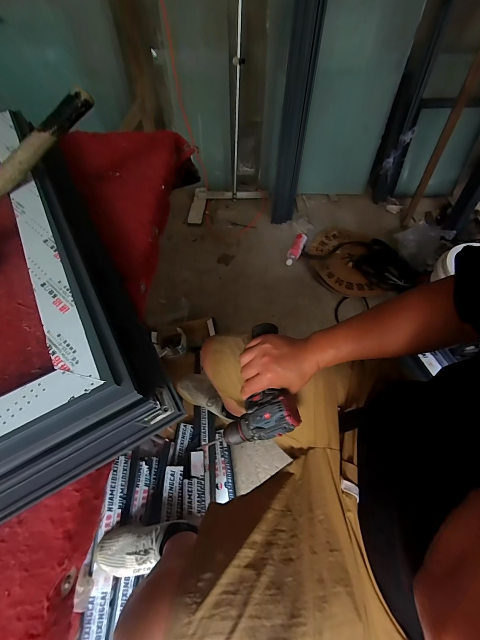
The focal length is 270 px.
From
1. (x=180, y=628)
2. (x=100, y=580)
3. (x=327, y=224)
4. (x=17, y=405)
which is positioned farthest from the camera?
(x=327, y=224)

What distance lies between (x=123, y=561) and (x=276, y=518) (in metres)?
0.56

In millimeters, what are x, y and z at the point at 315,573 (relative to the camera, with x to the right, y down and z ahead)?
(98, 328, 350)

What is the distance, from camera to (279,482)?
0.47 meters

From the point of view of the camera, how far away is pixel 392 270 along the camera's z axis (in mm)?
1362

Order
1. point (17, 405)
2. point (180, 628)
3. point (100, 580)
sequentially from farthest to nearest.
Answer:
1. point (100, 580)
2. point (180, 628)
3. point (17, 405)

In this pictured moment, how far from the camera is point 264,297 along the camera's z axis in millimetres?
1349

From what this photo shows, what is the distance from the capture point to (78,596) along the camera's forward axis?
0.66 meters

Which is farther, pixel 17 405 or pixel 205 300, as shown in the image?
pixel 205 300

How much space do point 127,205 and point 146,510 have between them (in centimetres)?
87.8

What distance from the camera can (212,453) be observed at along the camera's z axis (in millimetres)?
943

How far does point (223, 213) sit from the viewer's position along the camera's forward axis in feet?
5.66

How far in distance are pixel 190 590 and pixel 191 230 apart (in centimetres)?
155.3

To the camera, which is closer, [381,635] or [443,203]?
[381,635]

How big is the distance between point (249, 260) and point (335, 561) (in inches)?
52.37

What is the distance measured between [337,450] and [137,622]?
0.33m

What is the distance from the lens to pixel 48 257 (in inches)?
11.05

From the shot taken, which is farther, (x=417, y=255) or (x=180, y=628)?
(x=417, y=255)

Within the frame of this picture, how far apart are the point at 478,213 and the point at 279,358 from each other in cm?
195.3

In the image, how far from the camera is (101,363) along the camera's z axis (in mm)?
222

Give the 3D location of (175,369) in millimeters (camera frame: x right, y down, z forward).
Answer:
(-268, 205, 1131)

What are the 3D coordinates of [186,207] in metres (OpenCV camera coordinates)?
(-0.351, -0.744, 1.789)

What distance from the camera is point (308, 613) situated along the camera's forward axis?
0.32 m
